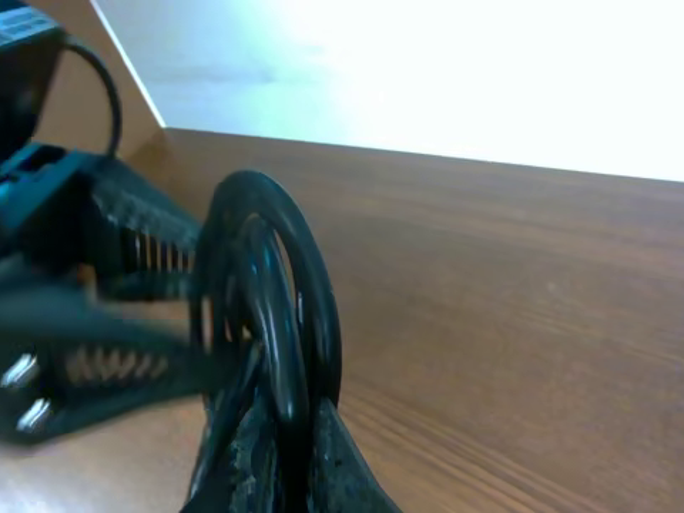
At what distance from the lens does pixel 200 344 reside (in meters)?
0.142

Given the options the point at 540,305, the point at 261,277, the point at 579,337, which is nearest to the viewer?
the point at 261,277

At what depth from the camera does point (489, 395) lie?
0.432 m

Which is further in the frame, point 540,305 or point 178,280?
point 540,305

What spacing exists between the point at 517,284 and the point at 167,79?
2.620 feet

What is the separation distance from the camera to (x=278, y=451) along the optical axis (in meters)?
0.073

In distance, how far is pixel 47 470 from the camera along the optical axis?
482 mm

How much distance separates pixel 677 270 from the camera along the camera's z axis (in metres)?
0.477

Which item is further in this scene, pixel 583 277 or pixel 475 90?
pixel 475 90

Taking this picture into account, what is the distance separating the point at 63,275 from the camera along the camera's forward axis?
173mm

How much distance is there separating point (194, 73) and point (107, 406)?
0.860 m

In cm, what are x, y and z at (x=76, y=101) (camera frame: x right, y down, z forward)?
(-53.8, -31.4, 88.7)

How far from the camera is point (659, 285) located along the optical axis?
46.9 centimetres

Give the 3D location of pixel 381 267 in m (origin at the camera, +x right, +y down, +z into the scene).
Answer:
(0.047, 0.013, 0.577)

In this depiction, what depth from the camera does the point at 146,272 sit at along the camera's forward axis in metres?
0.184

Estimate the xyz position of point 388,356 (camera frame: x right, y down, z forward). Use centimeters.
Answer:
(4.7, 10.4, 48.4)

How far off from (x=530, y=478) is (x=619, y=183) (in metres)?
0.376

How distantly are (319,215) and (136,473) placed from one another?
1.318 ft

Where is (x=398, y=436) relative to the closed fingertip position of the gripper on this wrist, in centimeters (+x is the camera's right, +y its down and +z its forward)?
(5.9, 12.9, 33.0)

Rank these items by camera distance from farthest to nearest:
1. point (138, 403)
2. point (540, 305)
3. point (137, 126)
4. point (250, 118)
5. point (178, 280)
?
point (137, 126)
point (250, 118)
point (540, 305)
point (178, 280)
point (138, 403)

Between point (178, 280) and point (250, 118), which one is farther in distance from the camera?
point (250, 118)

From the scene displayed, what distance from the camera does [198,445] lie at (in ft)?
1.515

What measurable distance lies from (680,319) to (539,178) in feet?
0.790

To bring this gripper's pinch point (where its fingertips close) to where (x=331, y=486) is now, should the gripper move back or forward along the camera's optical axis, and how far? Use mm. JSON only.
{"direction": "back", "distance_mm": 35}

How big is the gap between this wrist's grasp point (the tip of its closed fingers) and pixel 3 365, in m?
0.089

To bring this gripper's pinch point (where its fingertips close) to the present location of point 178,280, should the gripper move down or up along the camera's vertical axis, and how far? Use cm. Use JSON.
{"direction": "up", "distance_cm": 2.5}

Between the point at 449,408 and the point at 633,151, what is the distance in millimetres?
373
